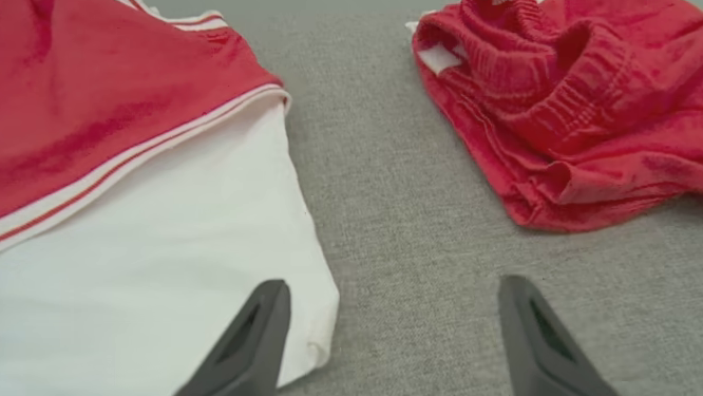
### Tell me the distance from the viewpoint to the point at column 339, row 350. Reply in plain English.
From the viewpoint of this photo, the point at column 339, row 350 is 15.3 cm away.

### need distance the point at column 182, row 157 to the point at column 339, row 350
Reply in plain English.
Between the point at column 182, row 157 and the point at column 339, row 350, the distance is 10.6 cm.

### Depth of the point at column 529, row 123 from the viewer? Reply in plain English.
The z-distance from the camera to the point at column 529, row 123 is 19.5 cm.

### From where this photo was taken, how far away is the point at column 179, row 181? Reply in plain English.
Seen from the camera, the point at column 179, row 181 lies at a depth of 20.3 cm.

